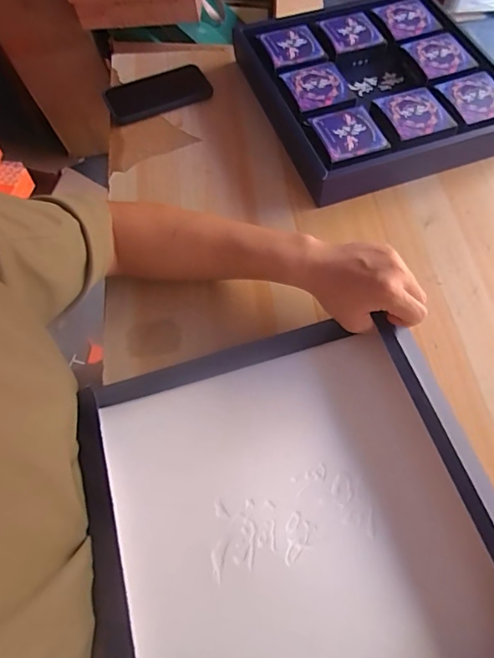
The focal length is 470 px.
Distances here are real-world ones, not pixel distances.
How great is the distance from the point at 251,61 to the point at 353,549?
67.0 centimetres

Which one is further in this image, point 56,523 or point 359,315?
point 359,315

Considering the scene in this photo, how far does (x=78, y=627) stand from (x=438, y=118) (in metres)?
0.69

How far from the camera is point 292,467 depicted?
47.8 cm

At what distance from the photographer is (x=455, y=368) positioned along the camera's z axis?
532 mm

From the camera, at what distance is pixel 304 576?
0.43m

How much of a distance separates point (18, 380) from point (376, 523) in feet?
1.09

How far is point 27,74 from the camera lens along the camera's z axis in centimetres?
138.3

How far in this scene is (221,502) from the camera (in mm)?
464

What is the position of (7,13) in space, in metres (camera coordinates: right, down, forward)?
(-0.624, -0.826, 1.199)

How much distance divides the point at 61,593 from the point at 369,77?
75.4 centimetres

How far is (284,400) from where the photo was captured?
50.4cm

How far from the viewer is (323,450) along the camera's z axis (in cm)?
48.2

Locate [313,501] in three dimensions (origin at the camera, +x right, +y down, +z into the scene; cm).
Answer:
(6.5, 16.4, 46.3)

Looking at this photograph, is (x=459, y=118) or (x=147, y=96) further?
(x=147, y=96)

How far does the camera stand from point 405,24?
0.72m

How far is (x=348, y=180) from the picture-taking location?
60.4 cm

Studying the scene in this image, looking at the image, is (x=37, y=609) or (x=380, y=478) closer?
(x=37, y=609)

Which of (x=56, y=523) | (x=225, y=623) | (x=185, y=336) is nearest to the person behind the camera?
(x=56, y=523)

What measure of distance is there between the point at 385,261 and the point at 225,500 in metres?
0.28

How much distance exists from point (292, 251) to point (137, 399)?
8.79 inches

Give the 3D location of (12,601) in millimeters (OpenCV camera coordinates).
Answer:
(-138, 160, 296)

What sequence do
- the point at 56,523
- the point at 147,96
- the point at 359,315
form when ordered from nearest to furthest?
the point at 56,523 < the point at 359,315 < the point at 147,96
